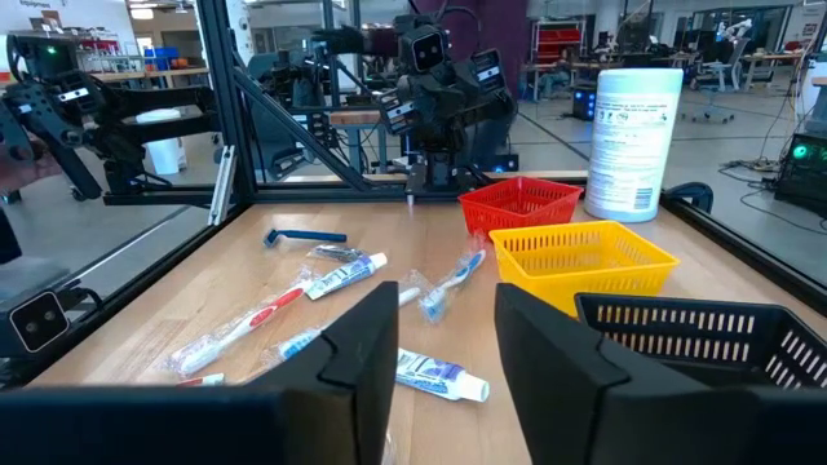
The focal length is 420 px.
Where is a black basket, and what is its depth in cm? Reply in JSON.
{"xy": [733, 342], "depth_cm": 33.1}
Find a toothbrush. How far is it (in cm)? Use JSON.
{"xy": [202, 357], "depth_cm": 36.0}
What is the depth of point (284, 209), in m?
0.746
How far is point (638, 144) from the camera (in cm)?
58.1
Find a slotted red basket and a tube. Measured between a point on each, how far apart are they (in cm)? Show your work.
Slotted red basket: at (523, 202), depth ≈ 66.9 cm
Tube: at (363, 266), depth ≈ 49.2 cm
Gap across the image ≈ 25.2 cm
Depth gap = 66.9 - 49.2 = 17.7 cm
Total distance = sqrt(gap across the image^2 + depth gap^2) = sqrt(25.2^2 + 17.7^2) = 30.8 cm
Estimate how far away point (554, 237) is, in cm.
46.0
